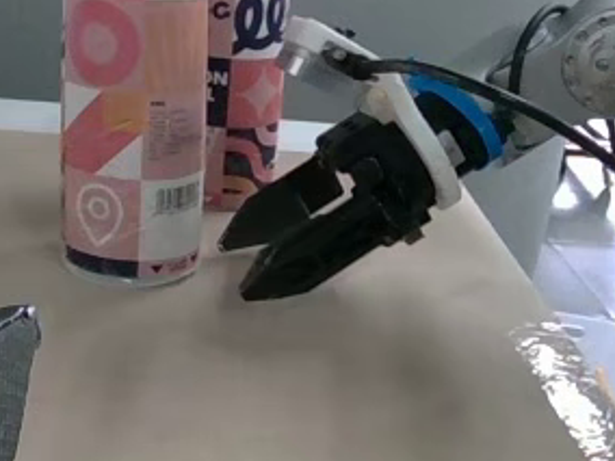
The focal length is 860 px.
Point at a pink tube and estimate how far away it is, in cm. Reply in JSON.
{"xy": [133, 120], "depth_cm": 38.9}
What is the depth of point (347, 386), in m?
0.35
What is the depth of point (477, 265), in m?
0.48
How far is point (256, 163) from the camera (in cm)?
51.9
